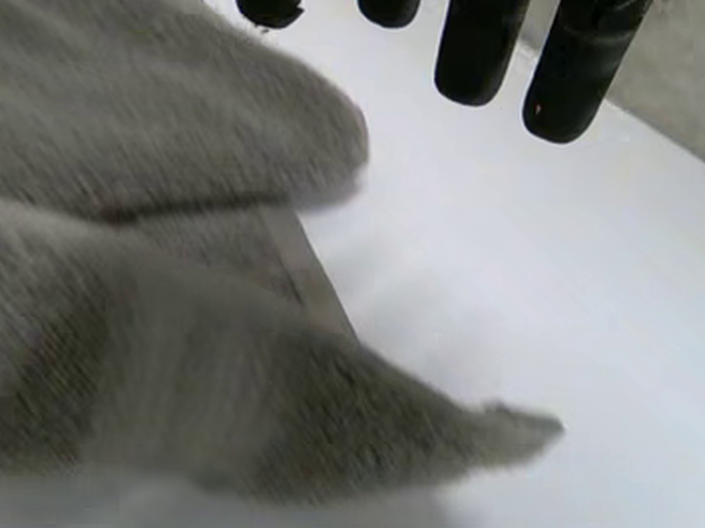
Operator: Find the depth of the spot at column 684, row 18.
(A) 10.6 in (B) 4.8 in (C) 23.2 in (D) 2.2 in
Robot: (C) 23.2 in
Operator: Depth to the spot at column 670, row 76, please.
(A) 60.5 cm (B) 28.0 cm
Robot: (A) 60.5 cm
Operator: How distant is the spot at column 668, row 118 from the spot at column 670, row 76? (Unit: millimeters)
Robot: 30 mm.
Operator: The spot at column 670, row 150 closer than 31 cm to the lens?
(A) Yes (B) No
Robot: (B) No
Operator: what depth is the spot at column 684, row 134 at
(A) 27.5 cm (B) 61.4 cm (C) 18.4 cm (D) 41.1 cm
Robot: (B) 61.4 cm
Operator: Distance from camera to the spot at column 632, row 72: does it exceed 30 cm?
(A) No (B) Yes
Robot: (B) Yes
